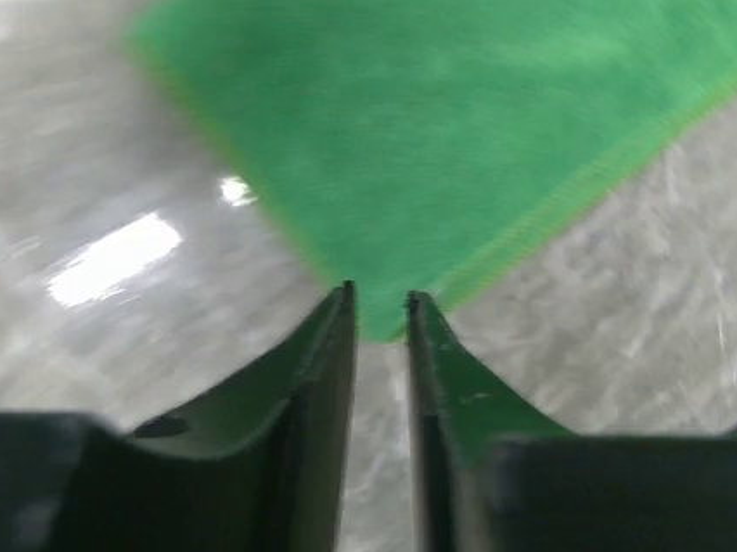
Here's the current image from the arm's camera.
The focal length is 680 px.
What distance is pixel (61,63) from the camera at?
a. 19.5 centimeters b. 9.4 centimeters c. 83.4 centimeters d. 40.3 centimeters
a.

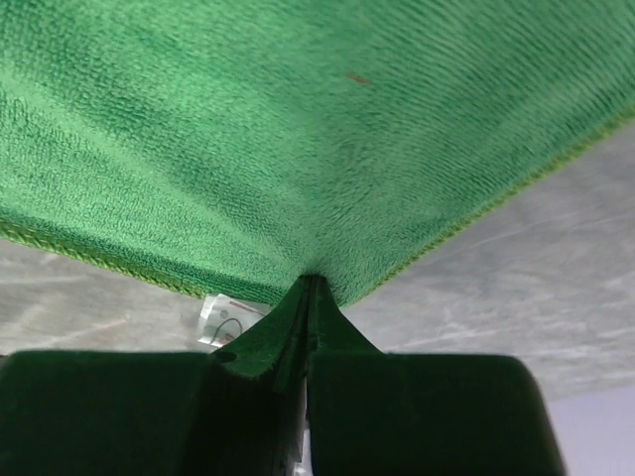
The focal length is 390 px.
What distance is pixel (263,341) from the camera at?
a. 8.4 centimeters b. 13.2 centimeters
a.

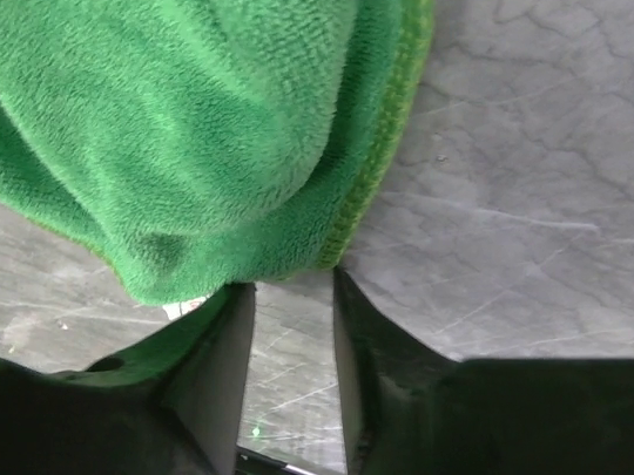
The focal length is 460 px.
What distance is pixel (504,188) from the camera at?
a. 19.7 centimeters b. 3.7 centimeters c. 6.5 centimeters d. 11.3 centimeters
d.

